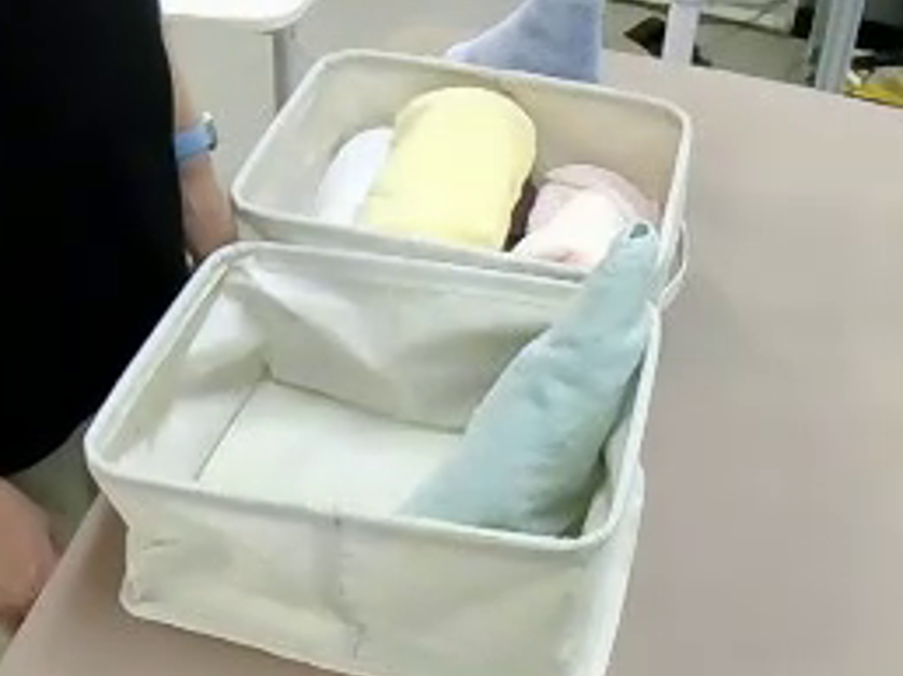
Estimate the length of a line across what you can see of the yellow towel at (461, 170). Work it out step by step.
True span ≈ 9.3 cm
Edge pixels: (393, 146), (518, 191)
Apparent span = √((518 − 393)² + (191 − 146)²) = 133 px
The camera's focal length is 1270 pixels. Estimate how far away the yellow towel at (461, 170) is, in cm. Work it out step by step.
Depth = focal length × true span / apparent span = 1270 × 9.3 / 133 = 88.8 cm
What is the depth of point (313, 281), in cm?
78.0
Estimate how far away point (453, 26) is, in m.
3.250
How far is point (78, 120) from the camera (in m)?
0.754
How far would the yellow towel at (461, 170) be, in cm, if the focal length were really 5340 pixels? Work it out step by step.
Depth = focal length × true span / apparent span = 5340 × 9.3 / 133 = 373.4 cm
